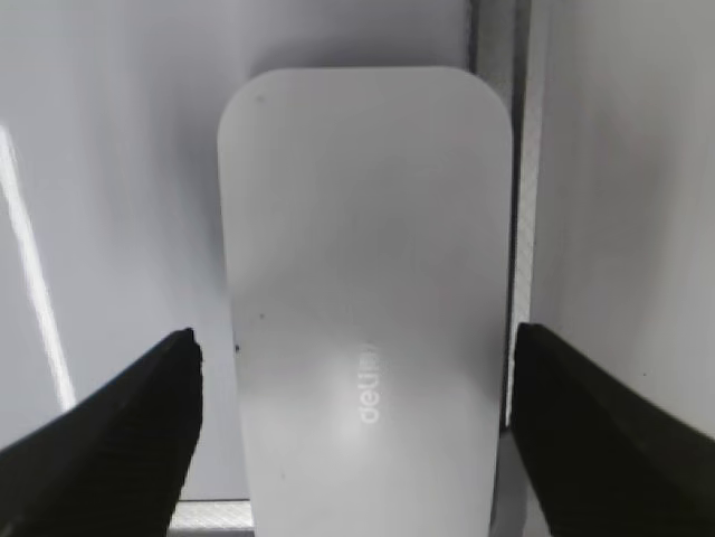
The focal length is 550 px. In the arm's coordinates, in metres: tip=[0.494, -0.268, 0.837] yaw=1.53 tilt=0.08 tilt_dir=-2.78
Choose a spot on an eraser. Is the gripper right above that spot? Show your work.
Eraser: pixel (368, 291)
Where the gripper would land: (355, 352)
Gap right in the picture ≈ 0.003 m
Gap up in the picture ≈ 0.014 m
Picture right, in the arm's axes = (cos(yaw), sin(yaw)) = (cos(1.53), sin(1.53)) = (0.041, 0.999)
Picture up, in the arm's axes = (-sin(yaw), cos(yaw)) = (-0.999, 0.041)
Move = gap right × picture right + gap up × picture up = 0.003 × (0.041, 0.999) + 0.014 × (-0.999, 0.041) = (-0.014, 0.004) m
New position = tip + move = (0.494, -0.268) + (-0.014, 0.004) = (0.480, -0.264) m
Length of the move = √((-0.014)² + 0.004²) = 0.015 m
Lined up (within 0.02 m)? 0.015 < 0.02, so yes
